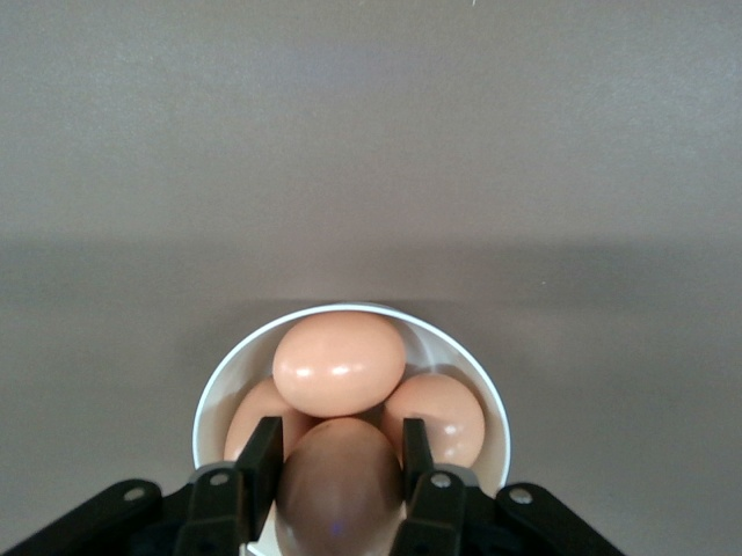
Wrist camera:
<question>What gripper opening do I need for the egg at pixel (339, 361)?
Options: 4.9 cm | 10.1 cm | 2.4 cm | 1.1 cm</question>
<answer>4.9 cm</answer>
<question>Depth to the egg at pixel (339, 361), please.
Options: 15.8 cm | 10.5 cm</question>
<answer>15.8 cm</answer>
